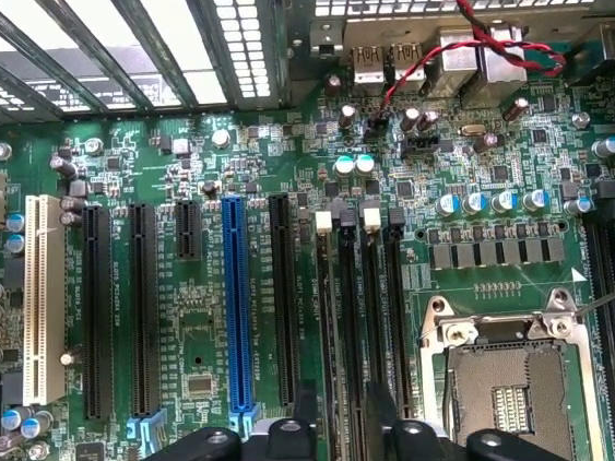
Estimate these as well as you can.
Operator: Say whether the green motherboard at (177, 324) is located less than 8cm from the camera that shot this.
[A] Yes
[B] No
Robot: [B] No
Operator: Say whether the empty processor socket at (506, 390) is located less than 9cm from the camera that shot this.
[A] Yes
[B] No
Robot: [B] No
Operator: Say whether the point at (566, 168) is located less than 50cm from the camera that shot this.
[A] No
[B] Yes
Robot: [B] Yes
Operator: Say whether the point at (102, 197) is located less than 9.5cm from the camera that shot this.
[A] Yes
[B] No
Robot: [B] No
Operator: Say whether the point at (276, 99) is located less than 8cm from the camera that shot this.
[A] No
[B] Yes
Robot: [A] No
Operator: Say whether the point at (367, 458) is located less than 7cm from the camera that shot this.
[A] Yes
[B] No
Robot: [B] No
